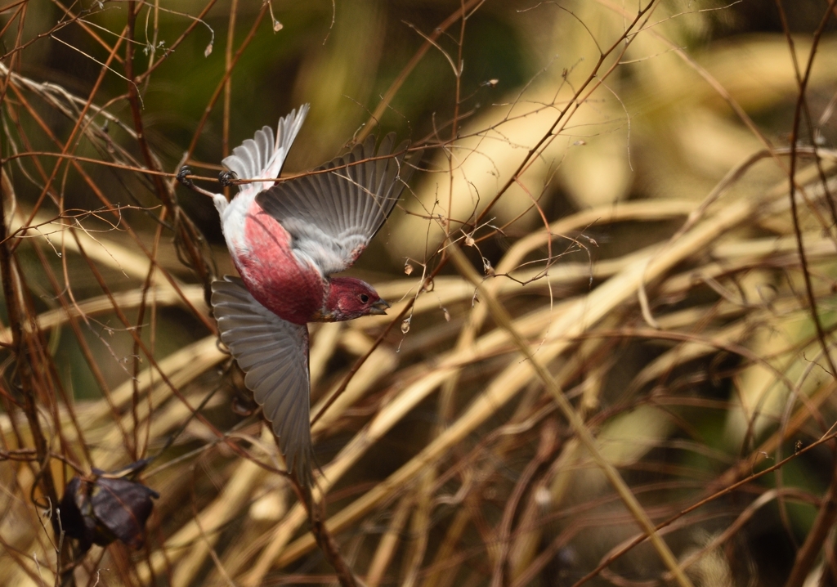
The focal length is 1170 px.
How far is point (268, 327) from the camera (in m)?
0.640
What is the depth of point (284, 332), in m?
0.653
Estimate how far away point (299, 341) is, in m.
0.661
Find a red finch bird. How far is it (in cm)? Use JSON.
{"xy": [299, 266], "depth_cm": 62.1}
